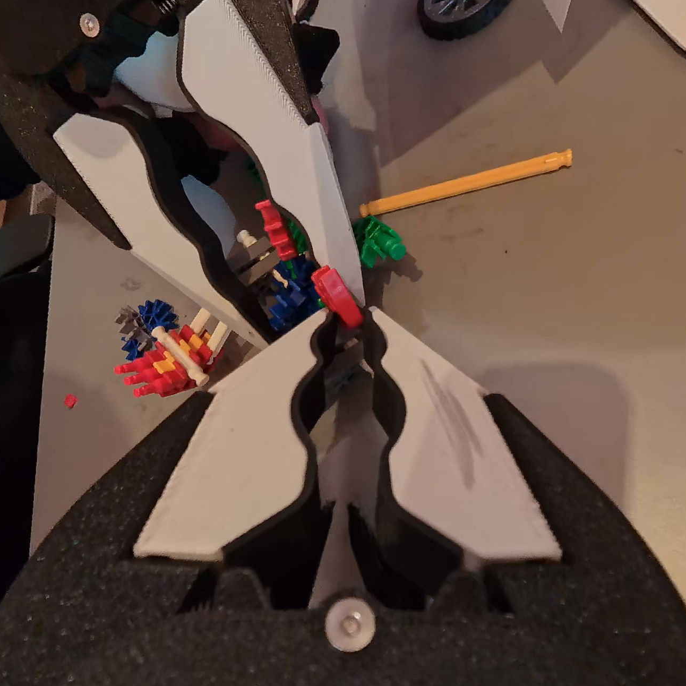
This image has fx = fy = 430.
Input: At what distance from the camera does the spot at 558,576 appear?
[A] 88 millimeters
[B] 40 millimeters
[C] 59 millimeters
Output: C
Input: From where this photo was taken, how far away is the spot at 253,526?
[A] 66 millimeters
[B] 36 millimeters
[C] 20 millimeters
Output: A
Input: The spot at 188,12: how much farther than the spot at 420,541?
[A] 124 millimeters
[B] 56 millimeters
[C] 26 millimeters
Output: B
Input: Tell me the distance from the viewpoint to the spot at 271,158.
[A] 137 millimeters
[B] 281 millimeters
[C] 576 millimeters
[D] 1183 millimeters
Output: A
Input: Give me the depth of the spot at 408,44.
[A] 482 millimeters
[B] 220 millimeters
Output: B
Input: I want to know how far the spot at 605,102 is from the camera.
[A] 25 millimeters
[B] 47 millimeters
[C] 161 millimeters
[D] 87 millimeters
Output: C
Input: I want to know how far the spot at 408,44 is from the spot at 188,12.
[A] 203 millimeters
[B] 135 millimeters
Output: B
